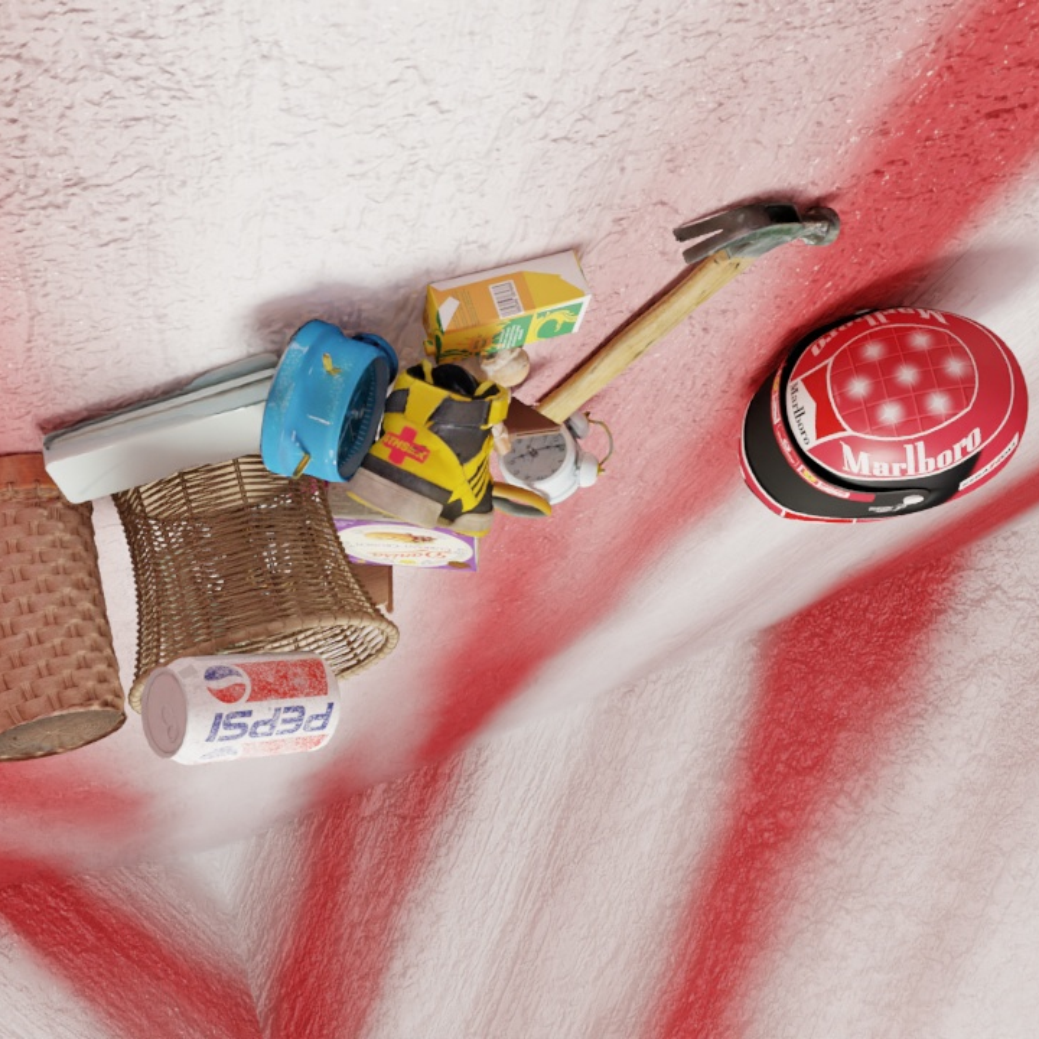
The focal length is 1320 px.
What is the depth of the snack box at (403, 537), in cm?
129.4
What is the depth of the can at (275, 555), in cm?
131.9
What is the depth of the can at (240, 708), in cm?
99.2
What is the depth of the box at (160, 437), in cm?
101.8
